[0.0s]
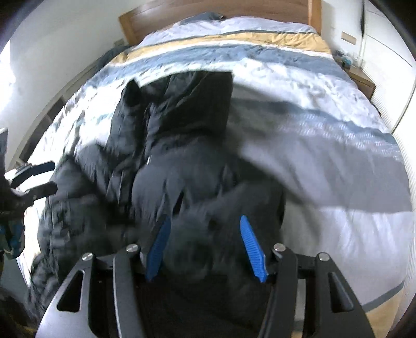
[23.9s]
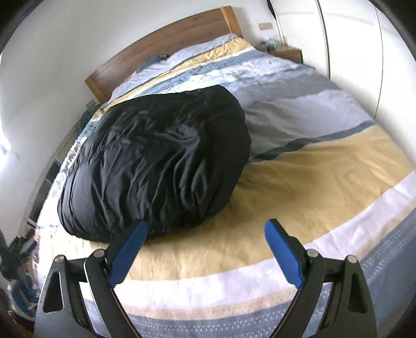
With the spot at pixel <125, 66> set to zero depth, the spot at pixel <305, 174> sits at -106.4cm.
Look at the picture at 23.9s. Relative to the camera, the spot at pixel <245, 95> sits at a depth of 46.0cm.
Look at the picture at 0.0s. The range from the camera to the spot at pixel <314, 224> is 19.4cm.
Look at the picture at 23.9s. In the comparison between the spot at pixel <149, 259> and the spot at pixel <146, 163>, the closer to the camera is the spot at pixel <146, 163>.
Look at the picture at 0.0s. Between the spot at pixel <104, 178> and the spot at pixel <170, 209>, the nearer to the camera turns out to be the spot at pixel <170, 209>.
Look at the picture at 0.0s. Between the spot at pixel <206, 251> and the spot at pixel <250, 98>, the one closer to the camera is the spot at pixel <206, 251>.
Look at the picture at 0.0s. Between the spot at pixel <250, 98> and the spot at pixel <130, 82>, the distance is 31.1cm.
